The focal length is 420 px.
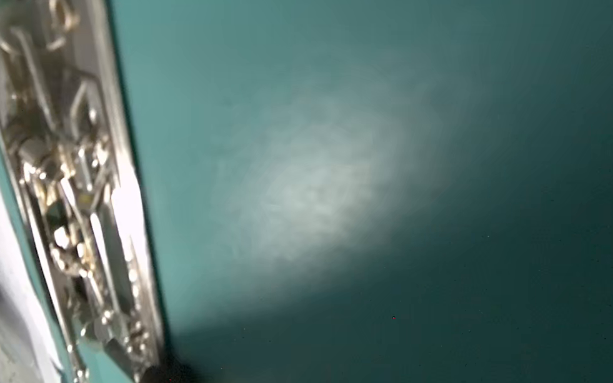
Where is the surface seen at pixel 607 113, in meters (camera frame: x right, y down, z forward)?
(0.020, -0.006, 0.039)

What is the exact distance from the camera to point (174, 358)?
0.10 m

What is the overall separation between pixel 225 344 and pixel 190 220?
0.085 ft

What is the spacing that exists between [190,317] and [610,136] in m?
0.07

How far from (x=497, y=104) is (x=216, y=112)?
0.03m

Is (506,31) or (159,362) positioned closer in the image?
(506,31)

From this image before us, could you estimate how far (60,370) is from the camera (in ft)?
0.55

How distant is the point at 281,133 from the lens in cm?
4.8

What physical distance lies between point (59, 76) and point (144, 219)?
0.03m

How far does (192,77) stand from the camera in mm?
49

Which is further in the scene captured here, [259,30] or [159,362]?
[159,362]

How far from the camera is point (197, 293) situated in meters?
0.08

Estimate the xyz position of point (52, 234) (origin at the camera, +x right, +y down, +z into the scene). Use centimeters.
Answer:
(-5.9, 1.0, 8.7)

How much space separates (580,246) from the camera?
1.73 inches

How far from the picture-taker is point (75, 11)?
0.05 metres

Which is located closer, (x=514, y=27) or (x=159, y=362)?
(x=514, y=27)

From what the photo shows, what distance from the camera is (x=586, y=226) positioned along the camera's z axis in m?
0.04

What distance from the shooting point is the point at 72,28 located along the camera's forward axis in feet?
0.17

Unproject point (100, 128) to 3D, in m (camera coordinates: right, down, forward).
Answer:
(-0.034, -0.010, 0.064)
